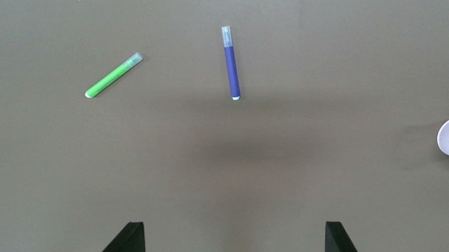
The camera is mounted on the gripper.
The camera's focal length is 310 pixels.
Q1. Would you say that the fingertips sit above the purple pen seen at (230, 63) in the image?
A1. Nope.

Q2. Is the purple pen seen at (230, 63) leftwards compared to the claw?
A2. Yep.

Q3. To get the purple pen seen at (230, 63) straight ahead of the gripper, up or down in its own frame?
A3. Up.

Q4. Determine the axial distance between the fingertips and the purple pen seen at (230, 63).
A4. About 38.7 cm.

